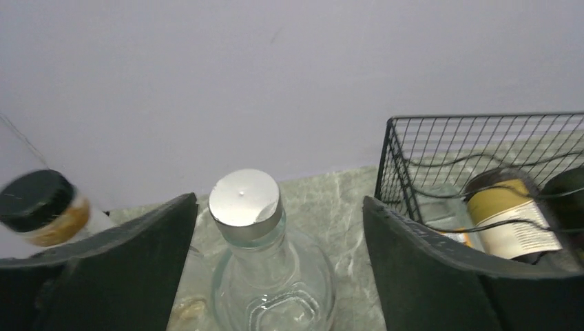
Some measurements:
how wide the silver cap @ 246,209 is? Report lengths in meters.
0.031 meters.
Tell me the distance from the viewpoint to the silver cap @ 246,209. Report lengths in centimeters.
13.0 centimeters.
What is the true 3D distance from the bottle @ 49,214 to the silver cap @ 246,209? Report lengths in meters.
0.084 meters.
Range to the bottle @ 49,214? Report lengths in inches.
5.0 inches.
